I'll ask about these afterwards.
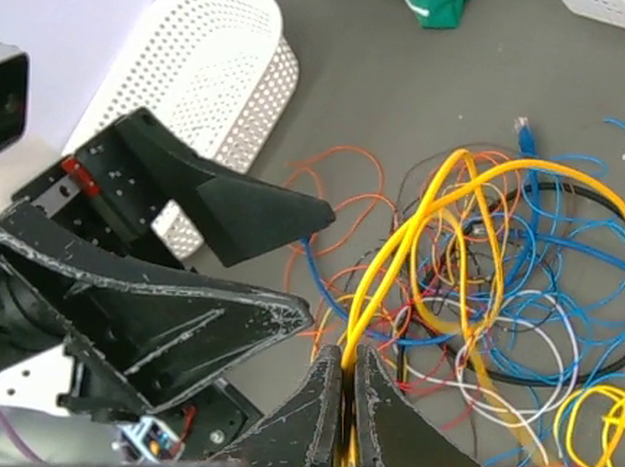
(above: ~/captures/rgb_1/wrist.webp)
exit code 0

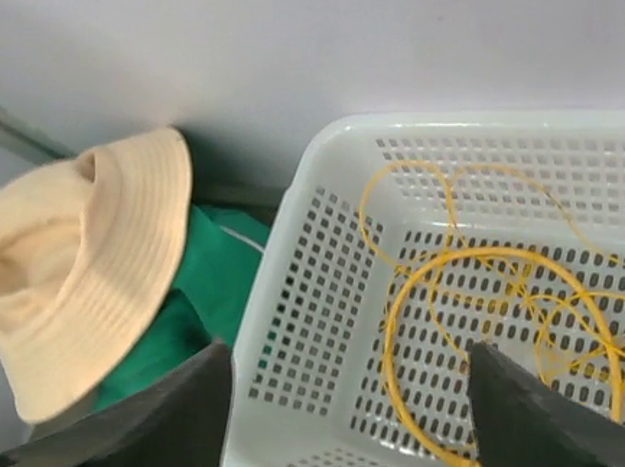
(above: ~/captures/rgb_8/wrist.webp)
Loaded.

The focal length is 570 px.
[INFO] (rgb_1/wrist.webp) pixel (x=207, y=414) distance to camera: 617 mm
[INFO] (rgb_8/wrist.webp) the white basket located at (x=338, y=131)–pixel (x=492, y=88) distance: 123 mm
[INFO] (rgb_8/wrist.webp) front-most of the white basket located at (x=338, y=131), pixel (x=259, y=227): The white basket located at (x=338, y=131)
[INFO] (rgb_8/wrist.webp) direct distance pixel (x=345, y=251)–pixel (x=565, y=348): 178 mm
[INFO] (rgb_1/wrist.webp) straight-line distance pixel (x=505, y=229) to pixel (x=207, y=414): 372 mm
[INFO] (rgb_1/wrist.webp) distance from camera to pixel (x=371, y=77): 669 mm
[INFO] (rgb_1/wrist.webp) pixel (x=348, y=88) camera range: 679 mm
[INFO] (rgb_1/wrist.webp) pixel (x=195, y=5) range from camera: 773 mm
